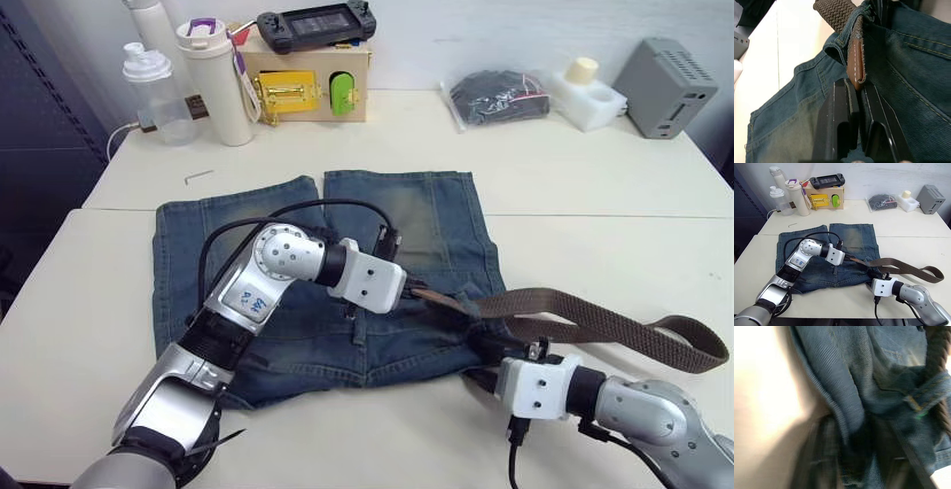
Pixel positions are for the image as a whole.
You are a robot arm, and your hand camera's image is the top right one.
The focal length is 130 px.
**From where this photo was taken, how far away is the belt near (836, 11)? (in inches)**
6.2 inches

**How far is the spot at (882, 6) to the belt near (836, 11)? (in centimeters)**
5.3 centimeters

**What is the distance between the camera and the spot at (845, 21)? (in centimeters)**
14.5 centimeters

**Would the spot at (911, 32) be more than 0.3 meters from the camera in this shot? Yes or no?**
No

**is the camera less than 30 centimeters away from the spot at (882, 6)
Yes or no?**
Yes

